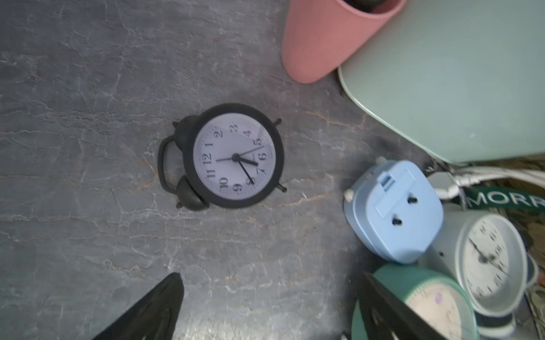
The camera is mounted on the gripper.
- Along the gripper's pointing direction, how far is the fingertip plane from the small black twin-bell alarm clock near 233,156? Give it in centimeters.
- 9.9 cm
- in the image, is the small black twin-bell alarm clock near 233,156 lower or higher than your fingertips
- higher
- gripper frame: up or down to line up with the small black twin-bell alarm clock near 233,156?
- up
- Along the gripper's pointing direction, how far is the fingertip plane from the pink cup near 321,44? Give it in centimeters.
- 12.1 cm
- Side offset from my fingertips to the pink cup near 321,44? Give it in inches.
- 1.6 in right
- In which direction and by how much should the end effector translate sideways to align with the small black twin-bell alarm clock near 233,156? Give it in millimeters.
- 34 mm left
